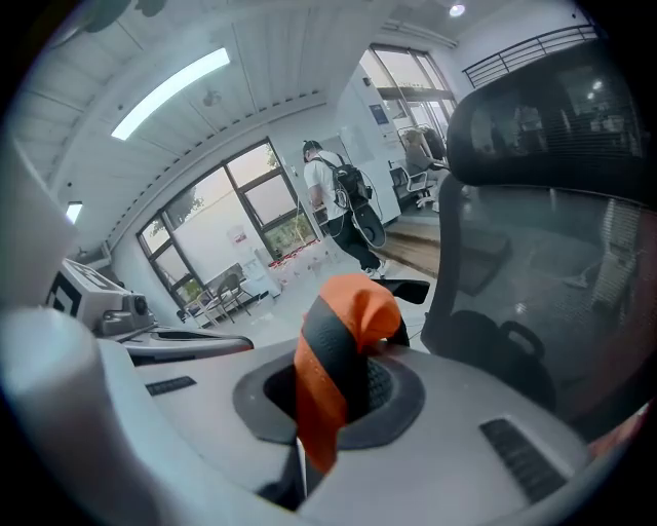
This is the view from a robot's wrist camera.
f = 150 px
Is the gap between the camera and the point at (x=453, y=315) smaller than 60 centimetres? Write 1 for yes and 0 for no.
1
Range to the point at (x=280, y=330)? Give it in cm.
I'd estimate 177.3 centimetres.
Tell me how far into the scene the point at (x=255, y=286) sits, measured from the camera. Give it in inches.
Depth: 95.8 inches.
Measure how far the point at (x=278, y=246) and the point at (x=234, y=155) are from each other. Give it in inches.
Roughly 79.0 inches in a straight line.
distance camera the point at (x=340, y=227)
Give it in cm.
I'd say 156.0 centimetres.
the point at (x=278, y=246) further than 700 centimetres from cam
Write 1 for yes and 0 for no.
0
